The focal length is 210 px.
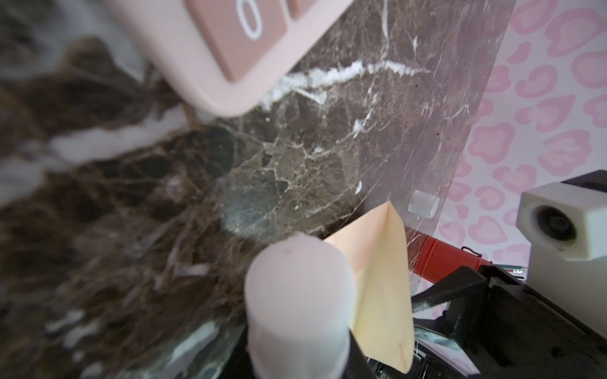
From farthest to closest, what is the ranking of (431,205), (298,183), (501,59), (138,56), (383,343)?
(501,59) > (431,205) > (298,183) > (383,343) > (138,56)

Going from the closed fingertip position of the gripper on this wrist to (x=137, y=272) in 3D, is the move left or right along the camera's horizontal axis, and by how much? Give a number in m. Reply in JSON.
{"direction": "left", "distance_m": 0.039}

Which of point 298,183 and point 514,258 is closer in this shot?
point 298,183

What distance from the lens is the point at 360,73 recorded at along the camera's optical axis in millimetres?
98

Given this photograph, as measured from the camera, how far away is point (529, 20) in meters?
0.43

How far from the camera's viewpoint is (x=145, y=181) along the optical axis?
4.9 cm

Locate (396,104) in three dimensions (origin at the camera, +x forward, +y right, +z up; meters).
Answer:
(0.138, 0.066, 0.052)

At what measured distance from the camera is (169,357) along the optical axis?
68mm

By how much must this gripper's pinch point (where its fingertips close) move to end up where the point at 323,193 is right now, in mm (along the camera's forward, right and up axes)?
(11, 15, 49)

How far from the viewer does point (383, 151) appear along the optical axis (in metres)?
0.15

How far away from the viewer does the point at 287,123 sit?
7.5 cm

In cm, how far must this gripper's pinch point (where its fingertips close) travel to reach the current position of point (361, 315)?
8.0

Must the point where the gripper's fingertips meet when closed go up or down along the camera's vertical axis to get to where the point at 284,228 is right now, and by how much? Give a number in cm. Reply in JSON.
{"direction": "up", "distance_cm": 3.5}

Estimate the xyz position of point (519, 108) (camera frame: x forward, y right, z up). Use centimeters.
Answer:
(46.5, 49.2, 16.6)

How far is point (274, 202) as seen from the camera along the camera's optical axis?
0.08m

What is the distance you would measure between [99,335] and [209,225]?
34mm

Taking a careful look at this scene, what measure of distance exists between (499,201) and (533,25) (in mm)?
348

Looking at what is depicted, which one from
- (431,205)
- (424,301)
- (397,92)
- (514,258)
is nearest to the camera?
(397,92)

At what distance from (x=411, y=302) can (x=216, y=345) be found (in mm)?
146

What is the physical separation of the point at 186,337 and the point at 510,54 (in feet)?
2.32

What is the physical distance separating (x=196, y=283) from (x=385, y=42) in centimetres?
12.9

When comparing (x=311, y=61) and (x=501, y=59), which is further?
(x=501, y=59)

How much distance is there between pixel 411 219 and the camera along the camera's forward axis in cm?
28.6

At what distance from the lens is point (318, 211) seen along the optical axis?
4.22 inches

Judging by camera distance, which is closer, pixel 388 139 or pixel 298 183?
pixel 298 183

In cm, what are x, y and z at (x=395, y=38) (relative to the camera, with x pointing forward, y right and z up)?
(11.2, 5.3, 7.5)
